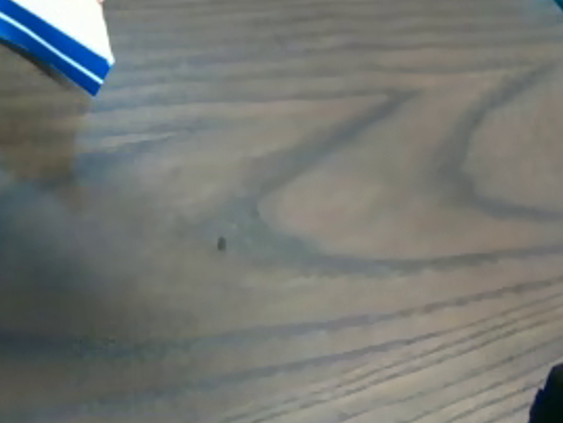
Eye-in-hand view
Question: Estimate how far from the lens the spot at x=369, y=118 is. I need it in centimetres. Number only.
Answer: 28.3

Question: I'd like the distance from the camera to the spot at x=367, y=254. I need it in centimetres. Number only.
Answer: 26.2

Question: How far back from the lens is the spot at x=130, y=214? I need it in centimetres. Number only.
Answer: 22.9

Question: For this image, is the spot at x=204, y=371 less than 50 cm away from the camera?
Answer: Yes.

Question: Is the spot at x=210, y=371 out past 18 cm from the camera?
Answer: Yes.

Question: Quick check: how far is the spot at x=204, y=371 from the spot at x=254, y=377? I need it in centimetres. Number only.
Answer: 1.7

